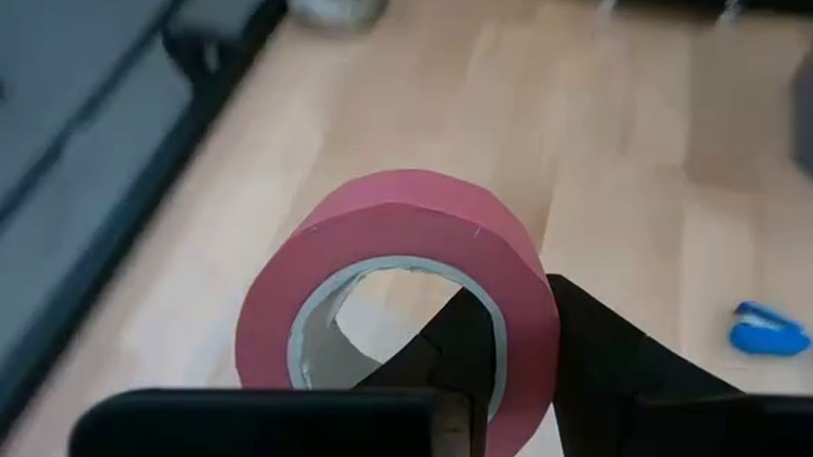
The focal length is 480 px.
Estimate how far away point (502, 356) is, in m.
0.08
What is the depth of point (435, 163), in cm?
36.9
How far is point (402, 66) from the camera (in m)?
0.42
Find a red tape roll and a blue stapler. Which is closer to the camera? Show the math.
Red tape roll: at (405, 218), depth ≈ 7.6 cm
Blue stapler: at (768, 334), depth ≈ 27.6 cm
Compare the depths: 7.6 < 27.6
Answer: red tape roll
